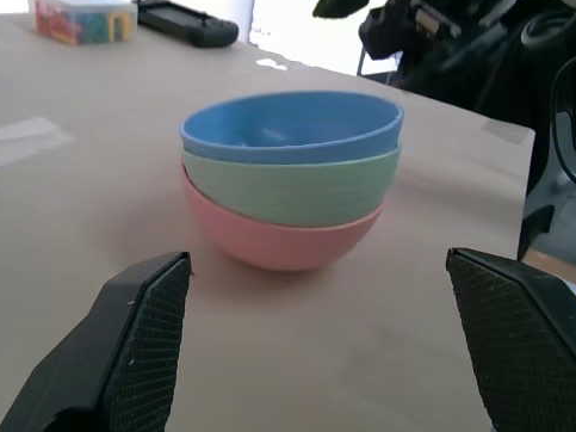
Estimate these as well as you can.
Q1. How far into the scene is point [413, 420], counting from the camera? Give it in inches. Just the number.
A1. 8.7

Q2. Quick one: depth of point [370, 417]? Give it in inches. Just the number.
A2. 8.6

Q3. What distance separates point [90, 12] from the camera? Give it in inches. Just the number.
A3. 26.5

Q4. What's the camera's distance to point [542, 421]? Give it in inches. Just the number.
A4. 2.7

